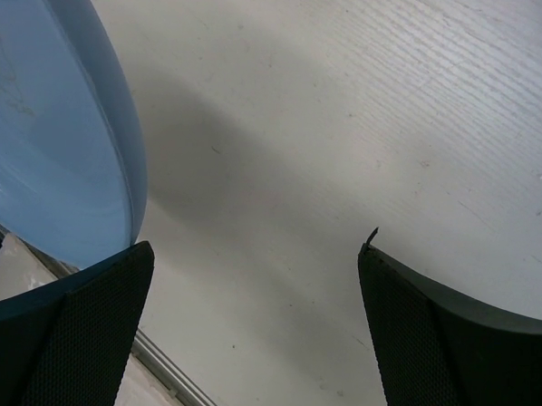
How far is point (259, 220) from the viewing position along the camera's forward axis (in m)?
0.303

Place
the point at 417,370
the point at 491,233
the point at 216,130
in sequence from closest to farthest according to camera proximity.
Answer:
the point at 417,370, the point at 491,233, the point at 216,130

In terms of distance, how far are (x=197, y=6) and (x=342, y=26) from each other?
12.6 cm

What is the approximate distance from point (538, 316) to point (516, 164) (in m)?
0.105

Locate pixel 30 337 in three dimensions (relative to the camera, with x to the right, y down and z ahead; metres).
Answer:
(-0.050, 0.028, 0.073)

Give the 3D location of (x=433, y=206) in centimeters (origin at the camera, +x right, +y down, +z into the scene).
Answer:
(11.6, 0.2, 25.3)

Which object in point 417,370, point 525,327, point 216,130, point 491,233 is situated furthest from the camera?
point 216,130

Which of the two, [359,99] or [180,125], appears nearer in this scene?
[359,99]

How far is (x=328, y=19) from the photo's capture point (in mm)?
263

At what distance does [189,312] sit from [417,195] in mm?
233

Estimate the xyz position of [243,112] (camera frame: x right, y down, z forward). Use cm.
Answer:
(-2.3, -7.5, 29.6)

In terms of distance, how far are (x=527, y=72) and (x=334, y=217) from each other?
15.6 cm

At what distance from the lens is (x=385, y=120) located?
0.257 metres

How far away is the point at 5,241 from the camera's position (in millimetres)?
423

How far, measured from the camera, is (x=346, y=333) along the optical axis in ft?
0.946

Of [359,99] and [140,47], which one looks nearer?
[359,99]

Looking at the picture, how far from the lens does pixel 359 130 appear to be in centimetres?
26.5

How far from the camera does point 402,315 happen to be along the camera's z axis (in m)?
0.098

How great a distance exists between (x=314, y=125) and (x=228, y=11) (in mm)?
119

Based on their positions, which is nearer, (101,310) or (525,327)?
(525,327)

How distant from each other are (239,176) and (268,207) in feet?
0.120

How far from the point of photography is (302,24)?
0.270 m

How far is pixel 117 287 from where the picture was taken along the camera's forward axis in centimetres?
11.4
